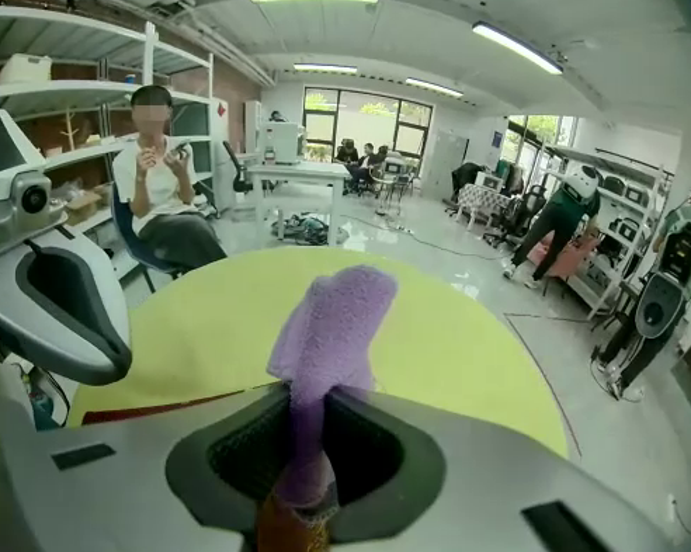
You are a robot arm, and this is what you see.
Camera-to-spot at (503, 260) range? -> 2.86 m
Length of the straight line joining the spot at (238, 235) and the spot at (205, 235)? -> 1.66 m
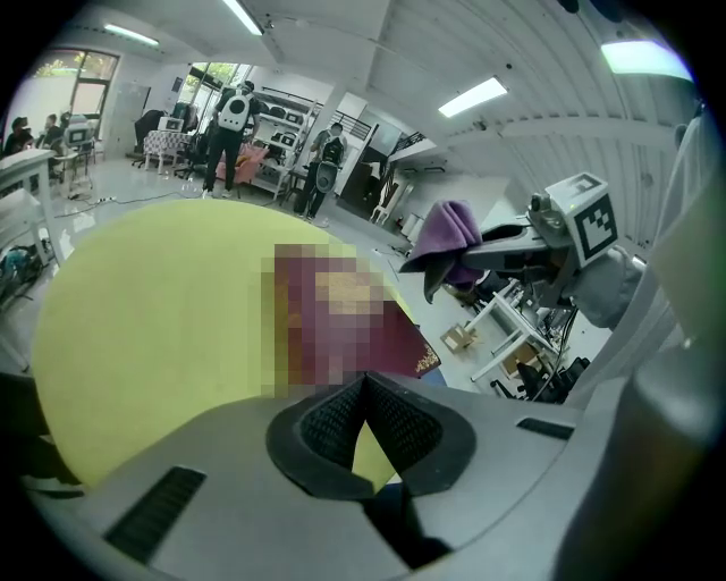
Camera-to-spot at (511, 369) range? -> 2.10 m
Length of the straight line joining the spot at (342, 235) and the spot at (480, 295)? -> 3.46 m
